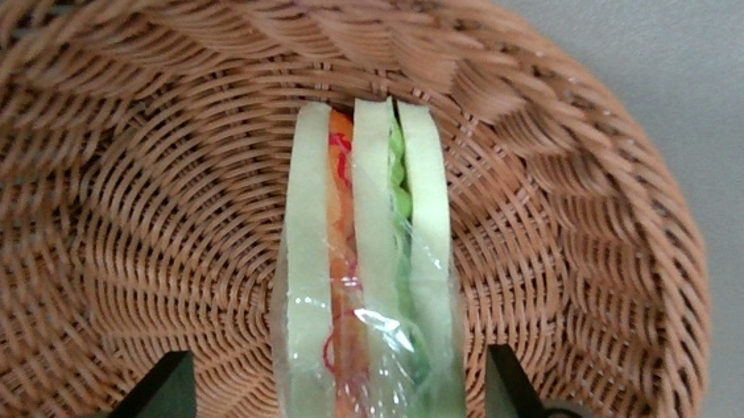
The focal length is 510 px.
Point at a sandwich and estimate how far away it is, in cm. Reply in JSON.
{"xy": [373, 397], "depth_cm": 13.0}
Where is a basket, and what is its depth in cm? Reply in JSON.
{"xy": [151, 73], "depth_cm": 18.0}
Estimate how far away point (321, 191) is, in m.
0.154
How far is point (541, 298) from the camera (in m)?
0.211
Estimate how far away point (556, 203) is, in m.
0.195
